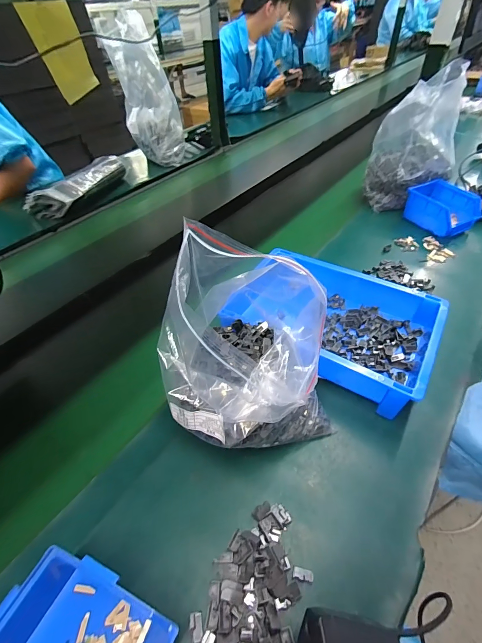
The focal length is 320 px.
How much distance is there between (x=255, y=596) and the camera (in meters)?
0.289

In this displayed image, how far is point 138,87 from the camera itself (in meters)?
1.202

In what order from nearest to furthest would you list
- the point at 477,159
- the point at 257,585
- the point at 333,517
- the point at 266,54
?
1. the point at 257,585
2. the point at 333,517
3. the point at 477,159
4. the point at 266,54

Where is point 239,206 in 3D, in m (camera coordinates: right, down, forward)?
(-0.005, -0.338, 0.976)

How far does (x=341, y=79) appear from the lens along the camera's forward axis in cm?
221.7

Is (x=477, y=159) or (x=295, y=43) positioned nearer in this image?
(x=477, y=159)

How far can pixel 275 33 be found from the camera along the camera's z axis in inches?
85.02

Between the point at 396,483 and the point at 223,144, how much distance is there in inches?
51.35

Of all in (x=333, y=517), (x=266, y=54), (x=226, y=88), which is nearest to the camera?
(x=333, y=517)

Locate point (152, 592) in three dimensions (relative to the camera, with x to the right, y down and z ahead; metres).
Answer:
(-0.089, 0.274, 0.302)

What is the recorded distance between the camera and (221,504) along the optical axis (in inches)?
13.96

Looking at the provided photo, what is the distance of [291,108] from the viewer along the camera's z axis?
2188 millimetres

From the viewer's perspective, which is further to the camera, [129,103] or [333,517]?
[129,103]

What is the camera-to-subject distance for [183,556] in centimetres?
32.0

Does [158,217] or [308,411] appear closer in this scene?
[308,411]

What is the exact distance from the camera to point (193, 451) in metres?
0.399

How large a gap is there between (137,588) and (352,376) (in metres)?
0.354

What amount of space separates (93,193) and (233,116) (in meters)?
1.070

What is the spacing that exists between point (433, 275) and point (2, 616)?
2.646 feet

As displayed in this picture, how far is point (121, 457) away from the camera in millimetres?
405

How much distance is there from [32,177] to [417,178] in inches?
47.30

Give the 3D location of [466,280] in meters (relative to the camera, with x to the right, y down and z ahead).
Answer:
(0.466, -0.081, 0.662)

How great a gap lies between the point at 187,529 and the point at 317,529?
14.6cm
